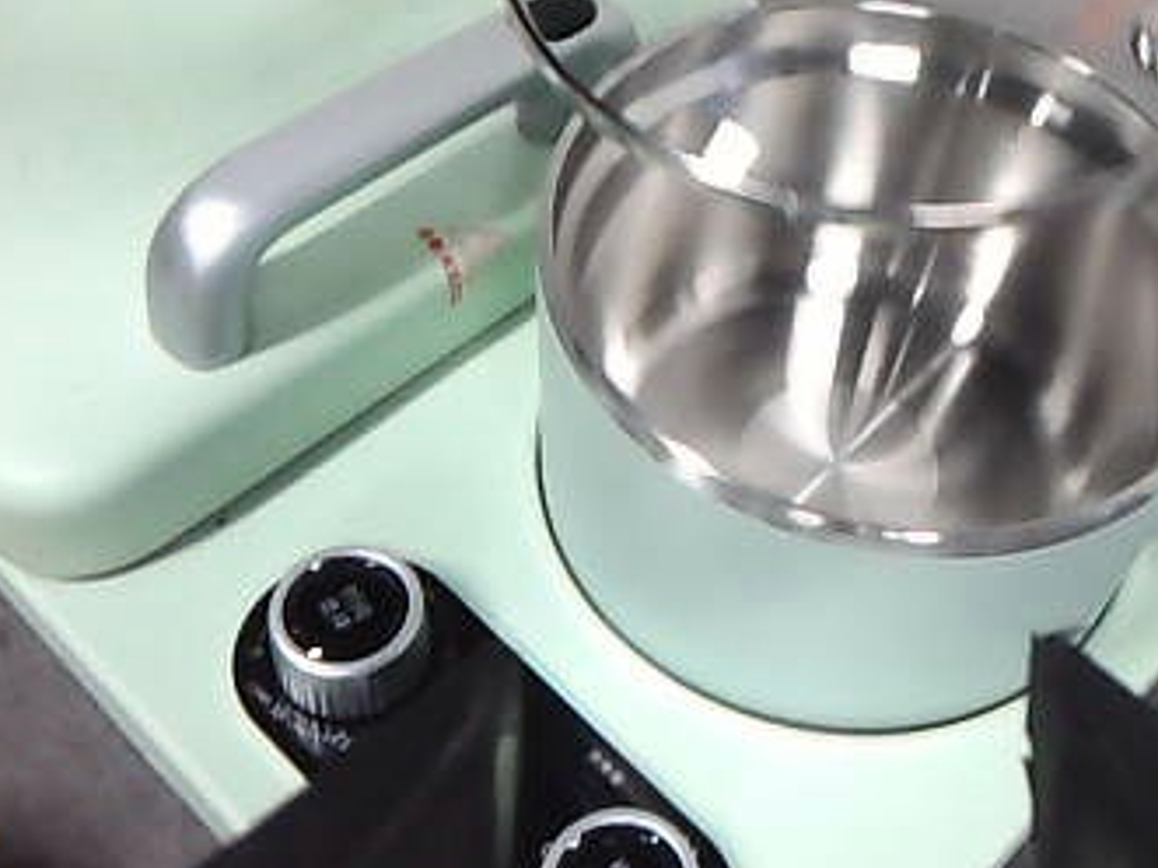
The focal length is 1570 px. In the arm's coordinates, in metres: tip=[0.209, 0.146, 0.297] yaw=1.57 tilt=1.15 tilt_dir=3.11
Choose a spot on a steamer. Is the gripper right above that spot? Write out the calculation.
Steamer: at (848, 407)
Spot straight below the gripper: below the picture
Offset right in the picture: about 0.033 m
Offset up in the picture: about 0.182 m
Picture right, in the arm's axes = (cos(yaw), sin(yaw)) = (cos(1.57), sin(1.57)) = (0.001, 1.000)
Picture up, in the arm's axes = (-sin(yaw), cos(yaw)) = (-1.000, 0.001)
Move = offset right * picture right + offset up * picture up = 0.033 * (0.001, 1.000) + 0.182 * (-1.000, 0.001) = (-0.182, 0.033) m
New position = tip + move = (0.209, 0.146) + (-0.182, 0.033) = (0.027, 0.179) m
Distance to move = sqrt((-0.182)^2 + 0.033^2) = 0.185 m
Lined up (within 0.02 m)? 0.185 >= 0.02, so no
